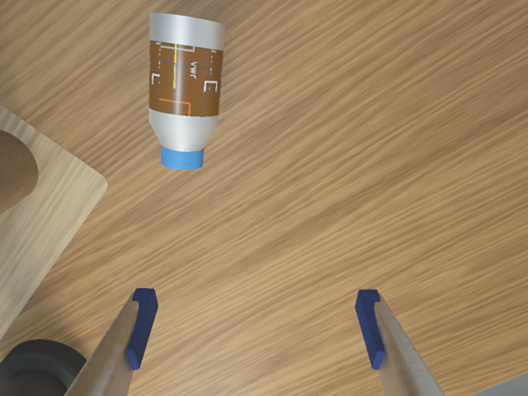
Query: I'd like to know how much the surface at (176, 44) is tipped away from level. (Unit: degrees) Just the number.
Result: 5
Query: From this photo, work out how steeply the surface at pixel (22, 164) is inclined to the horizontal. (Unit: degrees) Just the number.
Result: 86
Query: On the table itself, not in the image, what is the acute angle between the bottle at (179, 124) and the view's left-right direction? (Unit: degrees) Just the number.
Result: 83
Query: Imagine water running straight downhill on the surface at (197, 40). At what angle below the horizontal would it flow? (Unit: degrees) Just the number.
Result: 26
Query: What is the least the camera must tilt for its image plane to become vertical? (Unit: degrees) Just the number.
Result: 68
